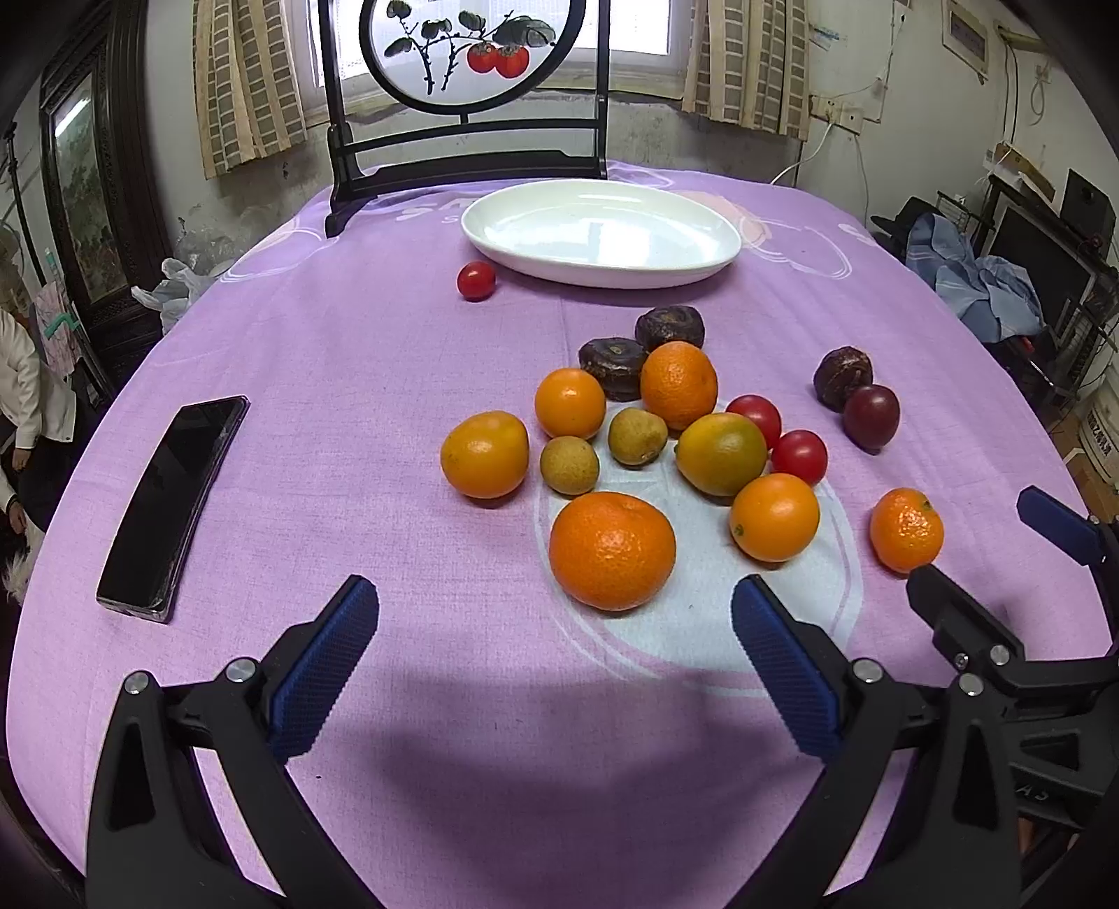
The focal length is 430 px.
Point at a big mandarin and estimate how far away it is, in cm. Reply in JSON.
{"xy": [612, 549], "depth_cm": 13.7}
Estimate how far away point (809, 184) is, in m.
0.909
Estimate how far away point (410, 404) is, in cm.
23.0
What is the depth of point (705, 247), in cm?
35.8
